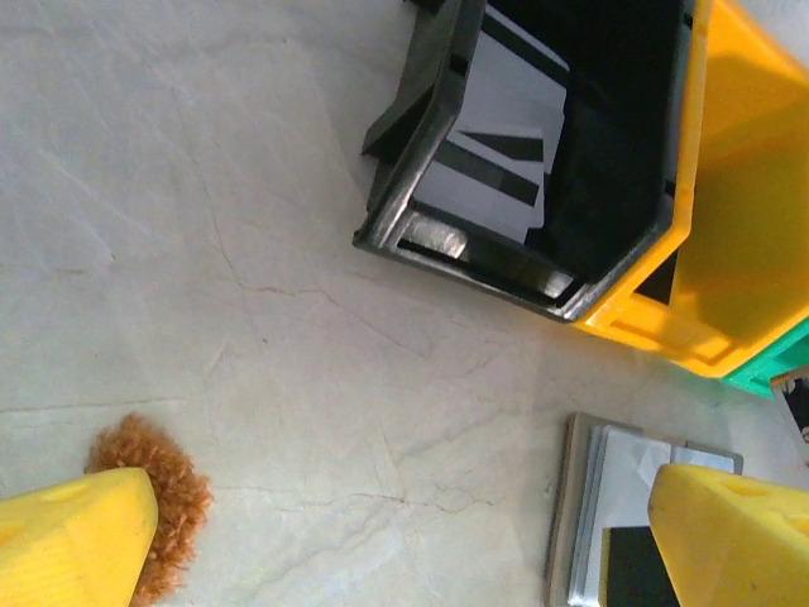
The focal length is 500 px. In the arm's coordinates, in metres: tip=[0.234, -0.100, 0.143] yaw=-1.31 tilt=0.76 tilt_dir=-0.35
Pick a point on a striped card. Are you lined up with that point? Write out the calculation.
Striped card: pixel (501, 96)
Where the gripper would land if lowered vertically: (252, 433)
Error right in the image ≈ 0.119 m
Error up in the image ≈ 0.169 m
Image right, in the arm's axes = (cos(yaw), sin(yaw)) = (cos(-1.31), sin(-1.31)) = (0.258, -0.966)
Image up, in the arm's axes = (-sin(yaw), cos(yaw)) = (0.966, 0.258)
Move = error right × image right + error up × image up = 0.119 × (0.258, -0.966) + 0.169 × (0.966, 0.258) = (0.194, -0.071) m
Target = tip + move = (0.234, -0.100) + (0.194, -0.071) = (0.428, -0.171) m
Distance to move = √(0.194² + (-0.071)²) = 0.207 m
Lined up (within 0.02 m)? 0.207 ≥ 0.02, so no
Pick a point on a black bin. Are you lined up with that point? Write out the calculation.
Black bin: pixel (415, 158)
Where the gripper would land if lowered vertically: (252, 433)
Error right in the image ≈ 0.040 m
Error up in the image ≈ 0.100 m
Image right, in the arm's axes = (cos(yaw), sin(yaw)) = (cos(-1.31), sin(-1.31)) = (0.258, -0.966)
Image up, in the arm's axes = (-sin(yaw), cos(yaw)) = (0.966, 0.258)
Move = error right × image right + error up × image up = 0.040 × (0.258, -0.966) + 0.100 × (0.966, 0.258) = (0.107, -0.013) m
Target = tip + move = (0.234, -0.100) + (0.107, -0.013) = (0.341, -0.113) m
Distance to move = √(0.107² + (-0.013)²) = 0.108 m
Lined up (within 0.02 m)? 0.108 ≥ 0.02, so no
